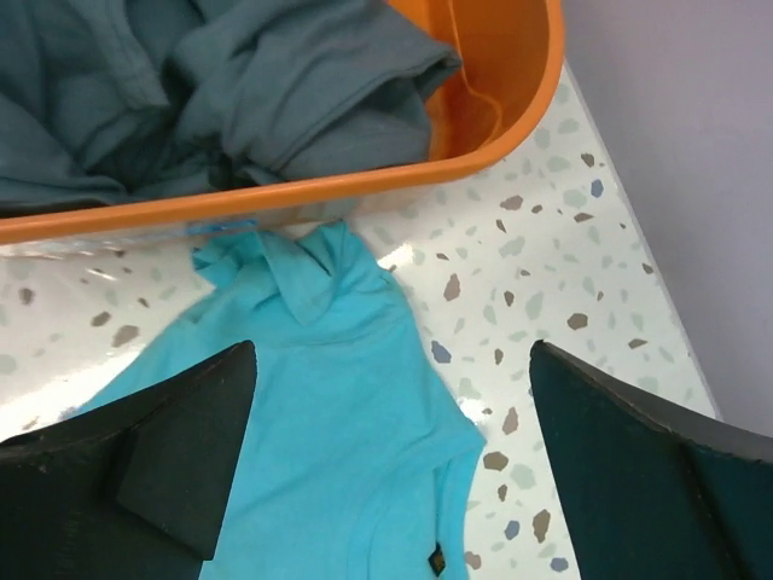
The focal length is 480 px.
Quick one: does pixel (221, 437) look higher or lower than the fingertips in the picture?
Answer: Lower
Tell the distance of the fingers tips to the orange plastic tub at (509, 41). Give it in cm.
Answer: 20.9cm
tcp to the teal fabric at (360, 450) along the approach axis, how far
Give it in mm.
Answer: 61mm
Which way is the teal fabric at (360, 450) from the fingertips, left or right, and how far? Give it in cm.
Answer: Left 2.6cm
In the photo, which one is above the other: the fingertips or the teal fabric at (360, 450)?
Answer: The fingertips
